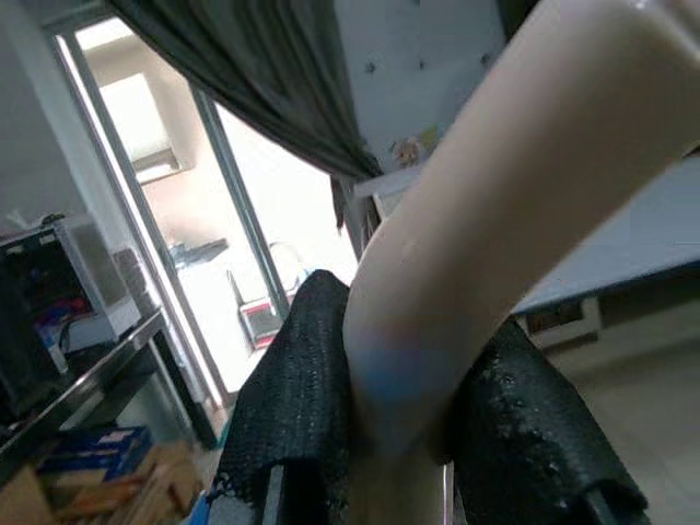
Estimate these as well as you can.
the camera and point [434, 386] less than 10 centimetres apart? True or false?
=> True.
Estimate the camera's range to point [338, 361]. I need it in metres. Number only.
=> 0.063
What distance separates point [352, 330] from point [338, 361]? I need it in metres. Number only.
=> 0.005
